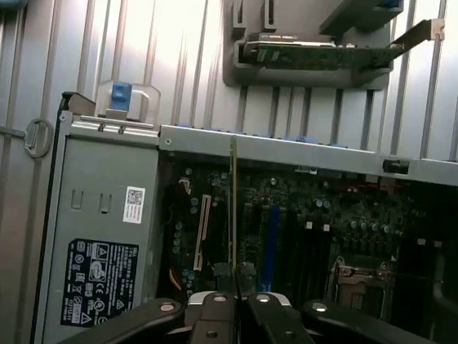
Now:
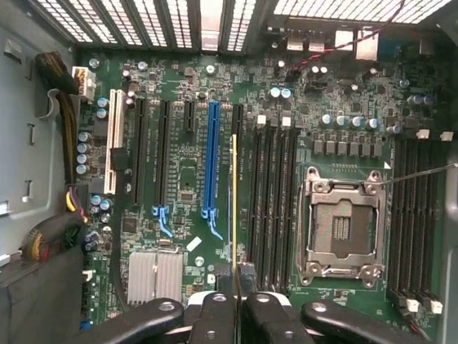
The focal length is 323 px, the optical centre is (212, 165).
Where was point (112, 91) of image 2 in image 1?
[204, 196]
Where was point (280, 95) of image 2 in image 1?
[322, 205]
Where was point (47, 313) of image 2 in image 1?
out of view
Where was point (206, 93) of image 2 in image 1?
[269, 198]
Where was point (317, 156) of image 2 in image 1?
[344, 249]
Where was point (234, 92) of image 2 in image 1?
[289, 199]
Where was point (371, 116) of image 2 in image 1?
[385, 222]
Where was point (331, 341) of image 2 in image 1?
on the gripper
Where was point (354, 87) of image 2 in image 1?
[375, 203]
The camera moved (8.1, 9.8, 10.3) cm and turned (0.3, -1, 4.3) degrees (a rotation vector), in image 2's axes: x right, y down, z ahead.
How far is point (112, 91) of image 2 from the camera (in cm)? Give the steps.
In image 1: (204, 196)
Lens distortion: small
With the camera's turn undone = (204, 196) rotated by (-0.3, 1, -4.3) degrees = (212, 198)
Disparity in y = 198 - 91 = 107 px
Pixels from centre = 198 - 165 = 33 px
Depth = (focal length · move down - pixels from centre · move ahead) / disparity = (323 · 9.8 - 33 · 10.3) / 107 = (3165.4 - 339.9) / 107 = 2825.5 / 107 = 26.4 cm
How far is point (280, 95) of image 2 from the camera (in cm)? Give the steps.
In image 1: (322, 205)
Lens distortion: small
With the camera's turn undone = (322, 205) rotated by (-0.3, 1, -4.3) degrees = (331, 198)
Disparity in y = 198 - 95 = 103 px
Pixels from centre = 198 - 165 = 33 px
Depth = (focal length · move down - pixels from centre · move ahead) / disparity = (323 · 9.8 - 33 · 10.3) / 103 = (3165.4 - 339.9) / 103 = 2825.5 / 103 = 27.4 cm
